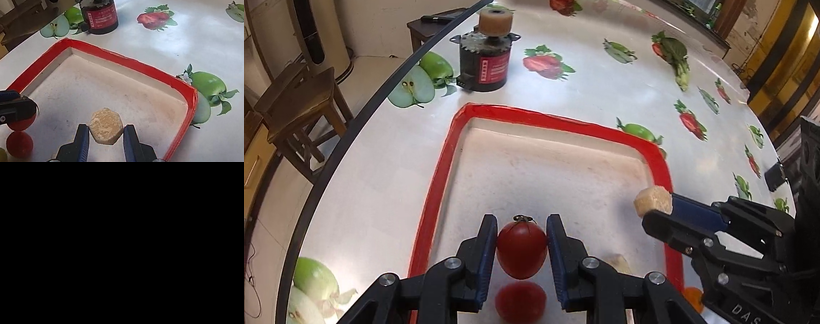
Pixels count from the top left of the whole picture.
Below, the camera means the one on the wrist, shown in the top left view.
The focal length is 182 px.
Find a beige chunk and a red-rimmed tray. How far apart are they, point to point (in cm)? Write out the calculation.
Beige chunk: at (106, 125), depth ≈ 12.0 cm
Red-rimmed tray: at (159, 72), depth ≈ 18.8 cm
Gap in the image plane ≈ 7.0 cm
Depth gap = 18.8 - 12.0 = 6.8 cm
Total distance = √(gap in the image plane² + depth gap²) = √(7.0² + 6.8²) = 9.8 cm
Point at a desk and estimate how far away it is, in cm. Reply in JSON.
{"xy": [233, 116], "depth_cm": 16.3}
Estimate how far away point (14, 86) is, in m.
0.228
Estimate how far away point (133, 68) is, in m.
0.211
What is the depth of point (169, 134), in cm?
17.1
